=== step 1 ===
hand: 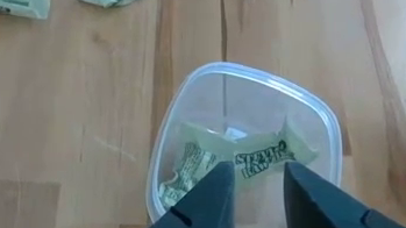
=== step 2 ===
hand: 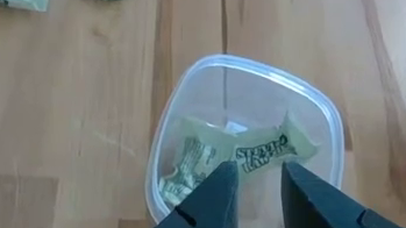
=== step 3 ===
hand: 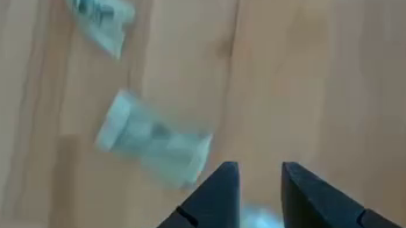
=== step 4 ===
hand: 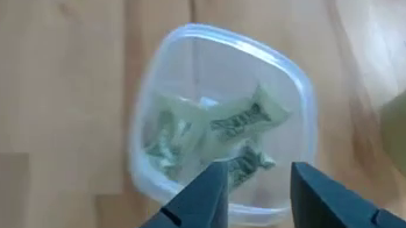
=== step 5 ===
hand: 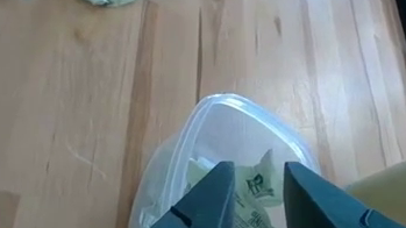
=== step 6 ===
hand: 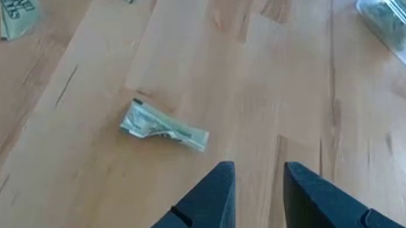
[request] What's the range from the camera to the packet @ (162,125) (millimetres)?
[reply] 271 mm
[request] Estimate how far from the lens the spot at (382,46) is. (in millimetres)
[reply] 439 mm
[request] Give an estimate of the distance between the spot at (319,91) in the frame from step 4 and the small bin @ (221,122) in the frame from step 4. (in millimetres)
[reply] 96 mm
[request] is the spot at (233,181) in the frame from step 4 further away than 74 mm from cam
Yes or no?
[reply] Yes
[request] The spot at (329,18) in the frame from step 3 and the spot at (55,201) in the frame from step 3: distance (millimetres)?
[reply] 165 mm
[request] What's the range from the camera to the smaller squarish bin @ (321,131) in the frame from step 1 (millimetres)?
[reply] 185 mm
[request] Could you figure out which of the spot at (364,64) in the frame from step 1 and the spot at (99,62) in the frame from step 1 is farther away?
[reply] The spot at (364,64) in the frame from step 1
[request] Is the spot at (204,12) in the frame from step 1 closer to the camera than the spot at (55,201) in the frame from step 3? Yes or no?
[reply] No
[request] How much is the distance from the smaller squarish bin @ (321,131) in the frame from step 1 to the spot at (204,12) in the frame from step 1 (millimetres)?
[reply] 123 mm
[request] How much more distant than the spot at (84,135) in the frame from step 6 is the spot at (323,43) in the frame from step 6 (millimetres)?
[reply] 145 mm
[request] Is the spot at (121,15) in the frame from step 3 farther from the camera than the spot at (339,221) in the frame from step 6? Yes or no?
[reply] Yes
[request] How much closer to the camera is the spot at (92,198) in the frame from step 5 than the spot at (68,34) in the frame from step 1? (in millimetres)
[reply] 47 mm
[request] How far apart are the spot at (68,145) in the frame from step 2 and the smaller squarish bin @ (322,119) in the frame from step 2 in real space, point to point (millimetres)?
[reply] 131 mm
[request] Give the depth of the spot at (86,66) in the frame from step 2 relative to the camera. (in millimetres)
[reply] 221 mm
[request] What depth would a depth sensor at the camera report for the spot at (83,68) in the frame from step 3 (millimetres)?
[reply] 208 mm
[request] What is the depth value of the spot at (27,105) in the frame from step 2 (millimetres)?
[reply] 206 mm
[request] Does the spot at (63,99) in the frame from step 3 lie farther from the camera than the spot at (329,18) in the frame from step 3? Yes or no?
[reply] Yes
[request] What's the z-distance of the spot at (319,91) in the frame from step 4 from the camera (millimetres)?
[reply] 270 mm
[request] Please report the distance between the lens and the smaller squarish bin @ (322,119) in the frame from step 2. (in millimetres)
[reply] 183 mm
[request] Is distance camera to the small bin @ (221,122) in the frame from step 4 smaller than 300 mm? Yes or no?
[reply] Yes
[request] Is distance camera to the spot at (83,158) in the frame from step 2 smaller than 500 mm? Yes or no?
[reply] Yes
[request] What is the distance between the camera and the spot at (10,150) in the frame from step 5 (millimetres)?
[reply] 170 mm
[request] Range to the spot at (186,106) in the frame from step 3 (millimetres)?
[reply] 189 mm
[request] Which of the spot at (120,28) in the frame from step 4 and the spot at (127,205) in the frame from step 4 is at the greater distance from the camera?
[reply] The spot at (120,28) in the frame from step 4
